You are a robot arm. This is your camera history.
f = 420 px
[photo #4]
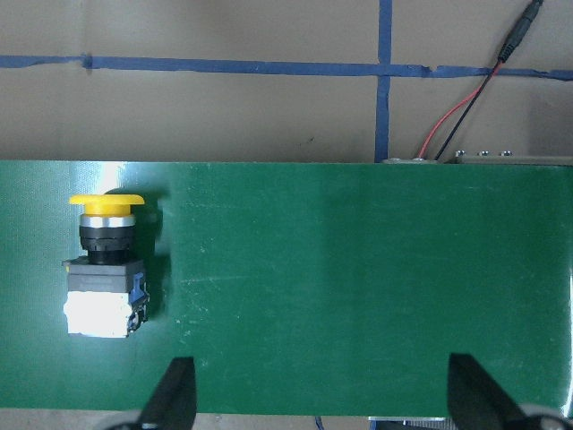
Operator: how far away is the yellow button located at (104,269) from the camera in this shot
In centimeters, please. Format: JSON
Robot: {"answer_cm": 23.1}
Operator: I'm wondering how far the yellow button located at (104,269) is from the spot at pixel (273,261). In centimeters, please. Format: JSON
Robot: {"answer_cm": 9.6}
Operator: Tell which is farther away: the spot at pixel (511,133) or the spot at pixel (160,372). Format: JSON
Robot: {"answer": "spot at pixel (511,133)"}
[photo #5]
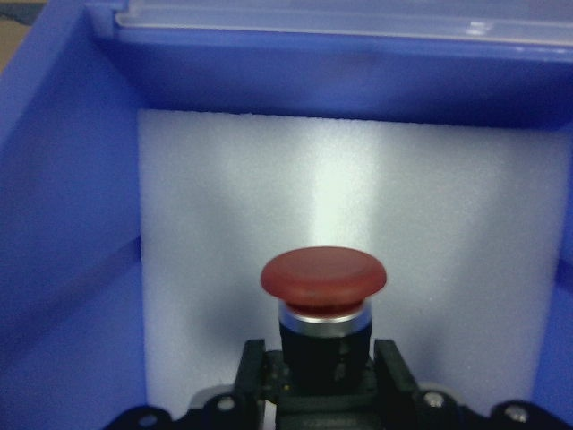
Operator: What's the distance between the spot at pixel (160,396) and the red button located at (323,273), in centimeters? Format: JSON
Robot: {"answer_cm": 10.9}
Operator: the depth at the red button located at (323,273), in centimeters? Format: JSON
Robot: {"answer_cm": 14.0}
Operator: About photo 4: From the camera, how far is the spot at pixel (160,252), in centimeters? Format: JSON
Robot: {"answer_cm": 25.5}
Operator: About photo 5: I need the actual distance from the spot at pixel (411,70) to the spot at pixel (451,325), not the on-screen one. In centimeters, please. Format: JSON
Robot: {"answer_cm": 10.8}
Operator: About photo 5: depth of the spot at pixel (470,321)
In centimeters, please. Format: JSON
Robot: {"answer_cm": 17.8}
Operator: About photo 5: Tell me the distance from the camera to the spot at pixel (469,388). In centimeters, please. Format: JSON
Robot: {"answer_cm": 18.5}
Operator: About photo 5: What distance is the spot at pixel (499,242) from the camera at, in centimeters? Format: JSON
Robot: {"answer_cm": 17.2}
